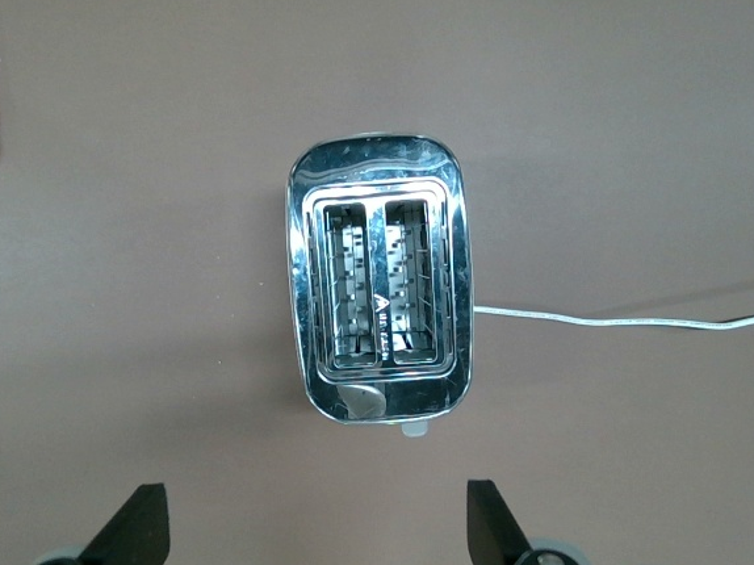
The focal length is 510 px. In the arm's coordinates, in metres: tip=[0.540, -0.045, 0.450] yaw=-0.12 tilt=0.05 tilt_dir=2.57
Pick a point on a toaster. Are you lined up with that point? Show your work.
Toaster: pixel (378, 293)
Where the gripper would land: (351, 342)
Gap right in the image ~ 0.024 m
Gap up in the image ~ 0.044 m
Image right, in the arm's axes = (cos(yaw), sin(yaw)) = (cos(-0.12), sin(-0.12)) = (0.993, -0.120)
Image up, in the arm's axes = (-sin(yaw), cos(yaw)) = (0.120, 0.993)
Move = gap right * image right + gap up * image up = 0.024 * (0.993, -0.120) + 0.044 * (0.120, 0.993) = (0.029, 0.041) m
Goal = tip + move = (0.540, -0.045) + (0.029, 0.041) = (0.569, -0.004) m
Distance to move = sqrt(0.029**2 + 0.041**2) = 0.050 m
Lined up (within 0.02 m)? 0.050 >= 0.02, so no
